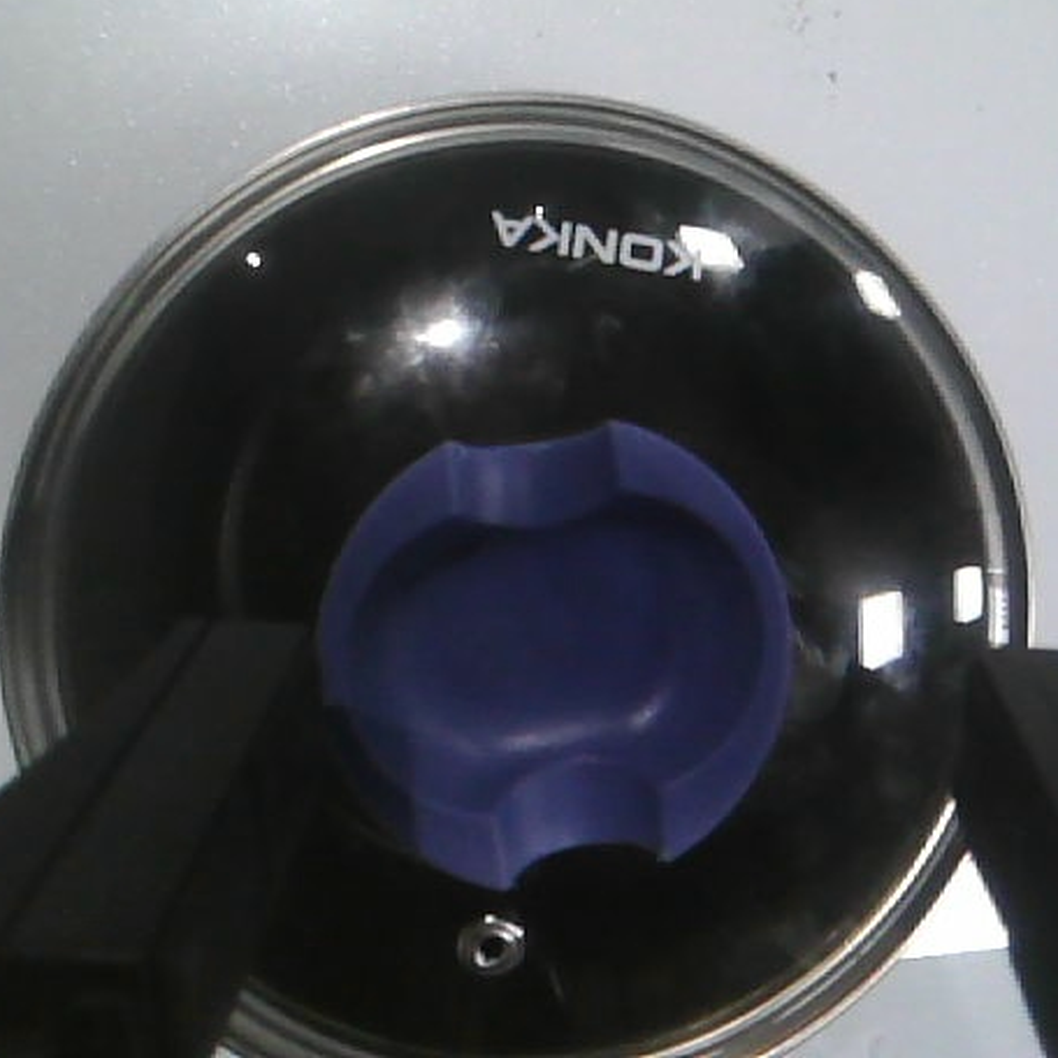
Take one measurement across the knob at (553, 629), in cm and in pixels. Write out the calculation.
True span ≈ 5.3 cm
Edges: (520, 447), (592, 844)
Span in the image = sqrt((592 - 520)^2 + (844 - 447)^2) = 403 px
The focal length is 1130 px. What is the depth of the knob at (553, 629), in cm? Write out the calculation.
Depth = focal length * true span / span in the image = 1130 * 5.3 / 403 = 14.9 cm
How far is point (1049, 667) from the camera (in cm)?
10.5
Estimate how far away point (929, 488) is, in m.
0.20
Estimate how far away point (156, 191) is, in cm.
27.8
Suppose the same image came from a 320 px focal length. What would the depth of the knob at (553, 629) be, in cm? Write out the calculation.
Depth = focal length * true span / span in the image = 320 * 5.3 / 403 = 4.2 cm
